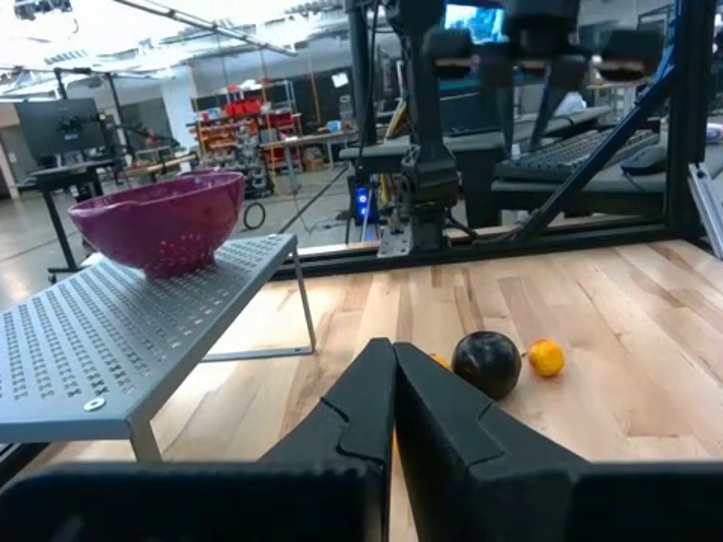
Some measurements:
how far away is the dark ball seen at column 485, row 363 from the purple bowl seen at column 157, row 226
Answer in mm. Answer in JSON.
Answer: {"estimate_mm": 288}
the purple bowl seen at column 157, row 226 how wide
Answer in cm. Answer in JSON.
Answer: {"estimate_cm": 12.2}
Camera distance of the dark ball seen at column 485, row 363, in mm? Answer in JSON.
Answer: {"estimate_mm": 402}
